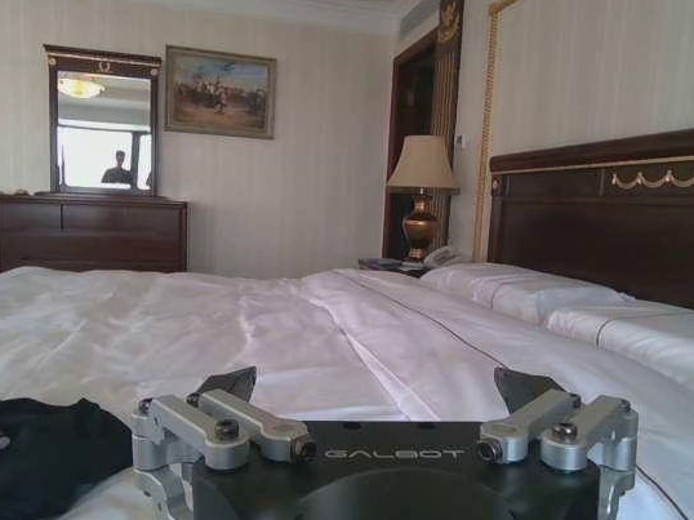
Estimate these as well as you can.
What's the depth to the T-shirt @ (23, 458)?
0.53 meters
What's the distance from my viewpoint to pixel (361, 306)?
1.28 meters
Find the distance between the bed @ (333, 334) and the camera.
1.16 meters
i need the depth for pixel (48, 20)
3.34 meters
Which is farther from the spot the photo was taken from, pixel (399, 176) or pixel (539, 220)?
pixel (399, 176)
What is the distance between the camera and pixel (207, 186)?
3.75 meters
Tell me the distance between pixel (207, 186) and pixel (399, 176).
1.63 meters
